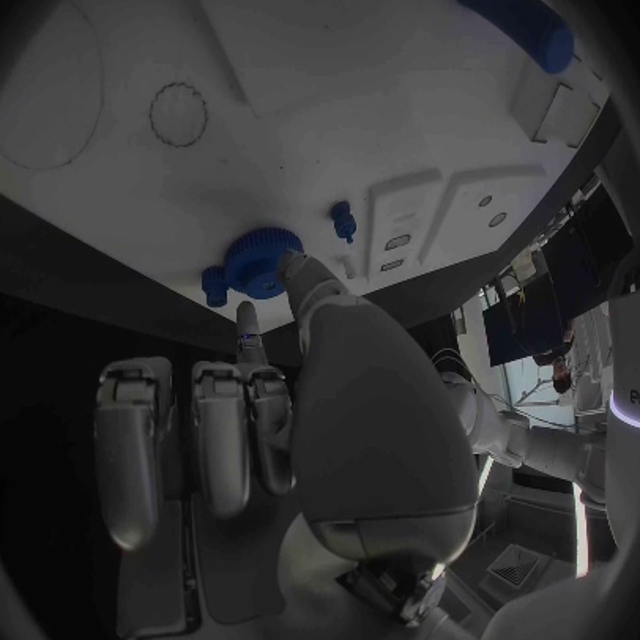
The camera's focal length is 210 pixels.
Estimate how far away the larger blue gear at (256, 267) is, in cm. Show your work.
Actual size ≈ 4.6 cm
Edges: (244, 293), (275, 229)
Size in the image = √((275 − 244)² + (293 − 229)²) = 71 px
Depth = focal length × actual size ÷ size in the image = 210 × 4.6 ÷ 71 = 13.6 cm
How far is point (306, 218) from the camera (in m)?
0.131
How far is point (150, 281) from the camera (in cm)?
14.2
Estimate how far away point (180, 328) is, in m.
0.237
